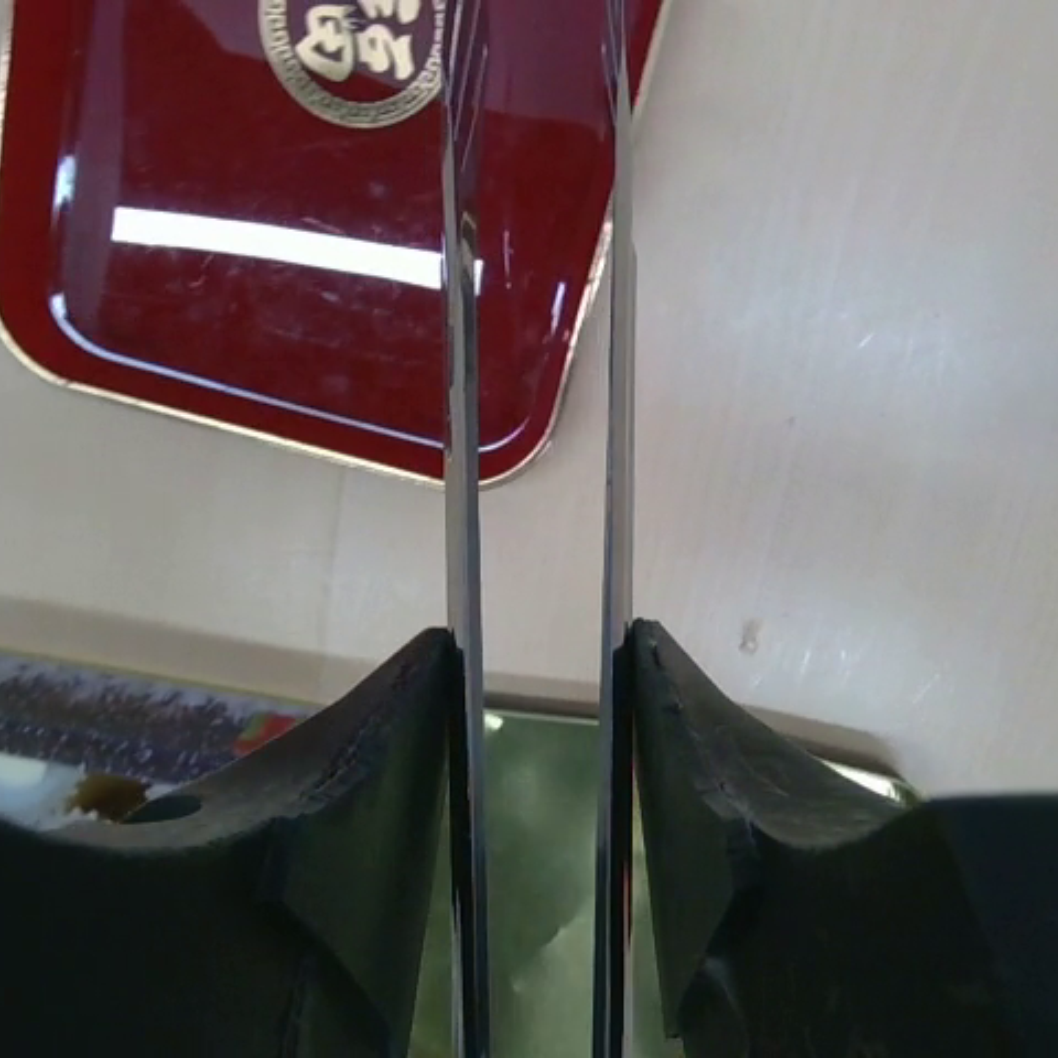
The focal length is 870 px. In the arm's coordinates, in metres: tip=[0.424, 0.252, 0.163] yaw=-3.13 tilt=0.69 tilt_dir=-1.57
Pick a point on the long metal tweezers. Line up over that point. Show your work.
Long metal tweezers: pixel (463, 45)
Spot straight below the gripper: (556, 520)
Offset right in the picture: about -0.022 m
Offset up in the picture: about 0.137 m
Picture right, in the arm's axes = (cos(yaw), sin(yaw)) = (cos(-3.13), sin(-3.13)) = (-1.000, -0.012)
Picture up, in the arm's axes = (-sin(yaw), cos(yaw)) = (0.012, -1.000)
Move = offset right * picture right + offset up * picture up = -0.022 * (-1.000, -0.012) + 0.137 * (0.012, -1.000) = (0.024, -0.137) m
Target = tip + move = (0.424, 0.252) + (0.024, -0.137) = (0.448, 0.115) m
Length of the move = sqrt(0.024^2 + (-0.137)^2) = 0.139 m
Lined up already (within 0.02 m)? 0.139 >= 0.02, so no
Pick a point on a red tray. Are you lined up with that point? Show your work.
Red tray: pixel (212, 232)
Spot straight below the gripper: (556, 520)
Offset right in the picture: about -0.099 m
Offset up in the picture: about 0.089 m
Picture right, in the arm's axes = (cos(yaw), sin(yaw)) = (cos(-3.13), sin(-3.13)) = (-1.000, -0.012)
Picture up, in the arm's axes = (-sin(yaw), cos(yaw)) = (0.012, -1.000)
Move = offset right * picture right + offset up * picture up = -0.099 * (-1.000, -0.012) + 0.089 * (0.012, -1.000) = (0.100, -0.088) m
Target = tip + move = (0.424, 0.252) + (0.100, -0.088) = (0.524, 0.164) m
Length of the move = sqrt(0.100^2 + (-0.088)^2) = 0.133 m
Lined up (within 0.02 m)? 0.133 >= 0.02, so no
